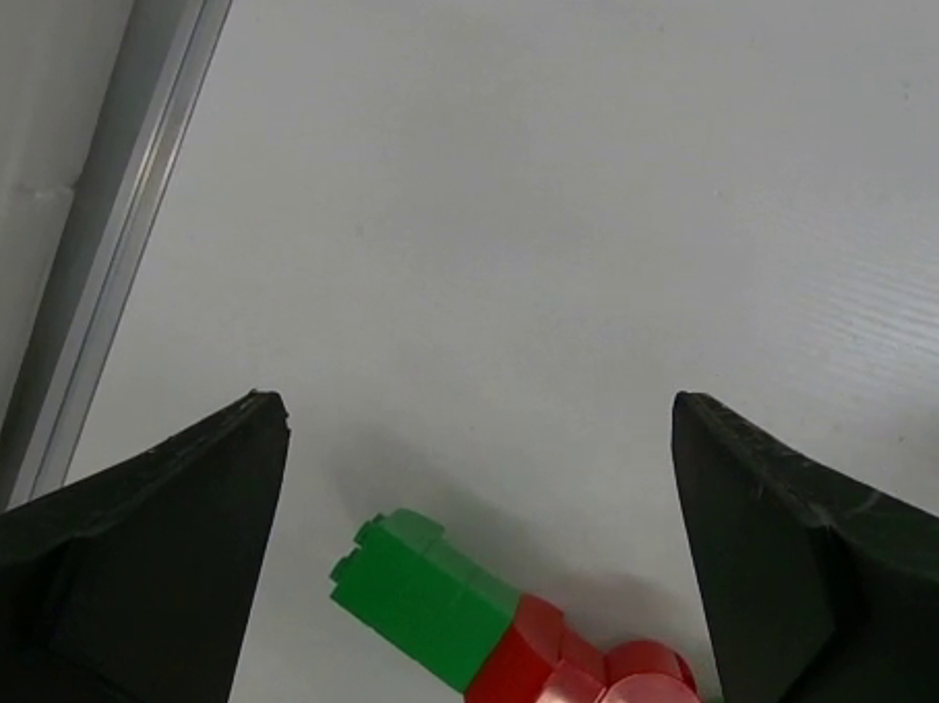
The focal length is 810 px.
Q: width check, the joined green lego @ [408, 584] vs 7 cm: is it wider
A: no
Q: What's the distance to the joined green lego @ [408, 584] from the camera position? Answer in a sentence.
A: From the viewpoint of this photo, the joined green lego @ [408, 584] is 28.4 cm away.
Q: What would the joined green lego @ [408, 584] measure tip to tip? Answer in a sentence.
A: In the real world, the longest dimension of the joined green lego @ [408, 584] is about 6.1 cm.
